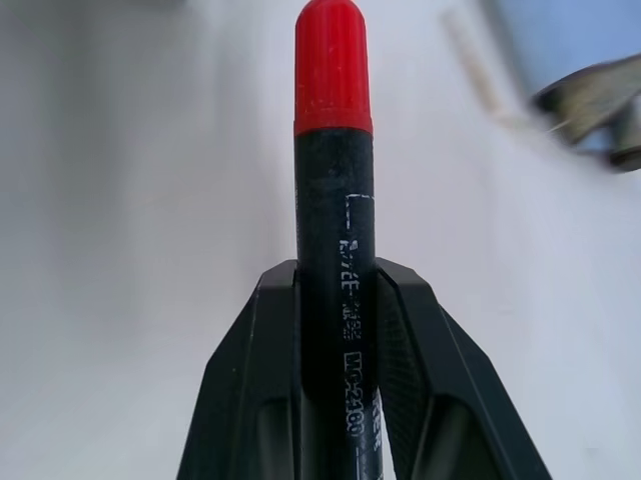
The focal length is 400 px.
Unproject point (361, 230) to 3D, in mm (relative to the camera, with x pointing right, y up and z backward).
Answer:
(10, 2, -85)

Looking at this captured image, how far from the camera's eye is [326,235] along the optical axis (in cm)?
8.3

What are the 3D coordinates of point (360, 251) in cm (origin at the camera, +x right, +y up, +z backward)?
(0.9, -0.3, -8.4)

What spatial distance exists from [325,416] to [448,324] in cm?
3.2

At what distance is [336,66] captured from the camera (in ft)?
0.277

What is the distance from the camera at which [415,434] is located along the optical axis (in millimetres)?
62

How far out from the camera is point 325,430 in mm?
80

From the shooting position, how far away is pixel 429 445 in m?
0.061

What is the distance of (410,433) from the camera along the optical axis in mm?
64

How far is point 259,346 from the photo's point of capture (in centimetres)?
6.3

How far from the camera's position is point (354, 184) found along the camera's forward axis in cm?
8.4

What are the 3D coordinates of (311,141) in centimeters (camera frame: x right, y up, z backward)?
(-0.1, 2.1, -8.5)

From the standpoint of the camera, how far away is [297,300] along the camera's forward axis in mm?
76

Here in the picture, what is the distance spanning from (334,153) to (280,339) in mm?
41

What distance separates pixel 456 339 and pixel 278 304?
3.1 centimetres

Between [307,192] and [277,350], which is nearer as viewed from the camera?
[277,350]

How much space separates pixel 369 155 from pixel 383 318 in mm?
36

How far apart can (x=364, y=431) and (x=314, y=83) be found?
75 mm

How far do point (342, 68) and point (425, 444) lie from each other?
7.4cm

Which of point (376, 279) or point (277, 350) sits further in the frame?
point (376, 279)
